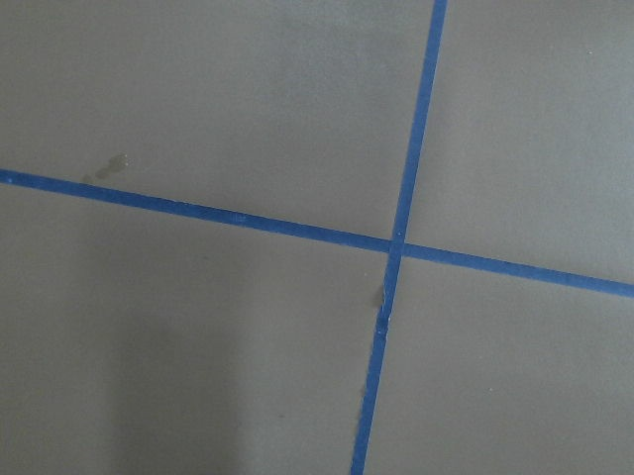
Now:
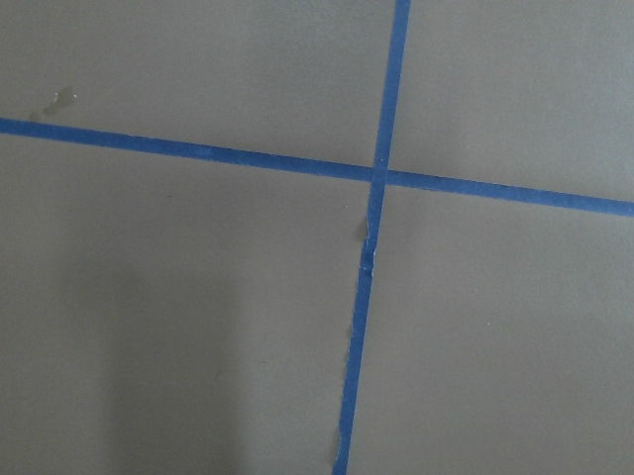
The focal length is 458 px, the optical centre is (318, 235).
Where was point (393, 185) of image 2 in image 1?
[409, 257]
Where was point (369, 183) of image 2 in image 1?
[386, 254]
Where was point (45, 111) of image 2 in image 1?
[97, 175]
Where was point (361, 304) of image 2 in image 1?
[374, 365]
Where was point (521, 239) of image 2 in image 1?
[523, 312]
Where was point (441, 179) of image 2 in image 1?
[452, 254]
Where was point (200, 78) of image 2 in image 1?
[240, 153]
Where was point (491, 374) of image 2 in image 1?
[492, 437]
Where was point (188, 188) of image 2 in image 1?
[222, 251]
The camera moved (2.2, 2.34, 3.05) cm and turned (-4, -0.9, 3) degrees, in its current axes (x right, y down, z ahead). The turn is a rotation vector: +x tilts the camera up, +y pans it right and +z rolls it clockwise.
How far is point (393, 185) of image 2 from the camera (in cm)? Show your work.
Match in image 1: (409, 257)
Lens distortion: small
Without the rotation = (409, 257) rotated by (4, 0.9, -3) degrees = (417, 220)
Disparity in y = 220 - 185 = 35 px
Pixels from centre = 220 - 235 = -15 px
Depth = (focal length * move down - pixels from centre * move ahead) / disparity = (458 * 2.34 - (-15) * 3.05) / 35 = (1071.72 - (-45.75)) / 35 = 1117.47 / 35 = 31.9 cm
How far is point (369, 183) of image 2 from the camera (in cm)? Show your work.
Match in image 1: (386, 254)
Lens distortion: small
Without the rotation = (386, 254) rotated by (4, 0.9, -3) degrees = (393, 218)
Disparity in y = 218 - 183 = 35 px
Pixels from centre = 218 - 235 = -17 px
Depth = (focal length * move down - pixels from centre * move ahead) / disparity = (458 * 2.34 - (-17) * 3.05) / 35 = (1071.72 - (-51.85)) / 35 = 1123.57 / 35 = 32.1 cm
